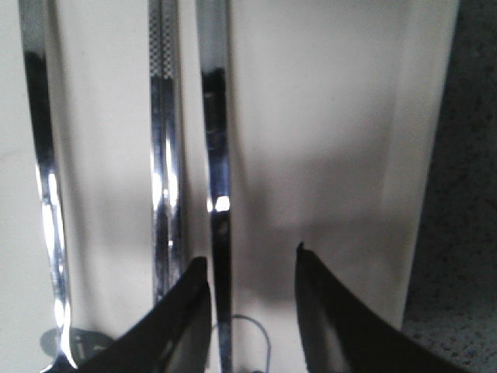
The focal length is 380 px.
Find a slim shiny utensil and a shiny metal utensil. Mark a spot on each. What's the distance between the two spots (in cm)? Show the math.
Slim shiny utensil: pixel (42, 135), depth ~ 13.0 cm
Shiny metal utensil: pixel (169, 157), depth ~ 12.9 cm
Difference across the image ~ 4.4 cm
Depth difference = 13.0 - 12.9 = 0.1 cm
Total distance = sqrt(difference across the image**2 + depth difference**2) = sqrt(4.4**2 + 0.1**2) = 4.4 cm
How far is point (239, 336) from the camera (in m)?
0.14
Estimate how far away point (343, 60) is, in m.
0.12
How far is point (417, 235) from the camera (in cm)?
12.7
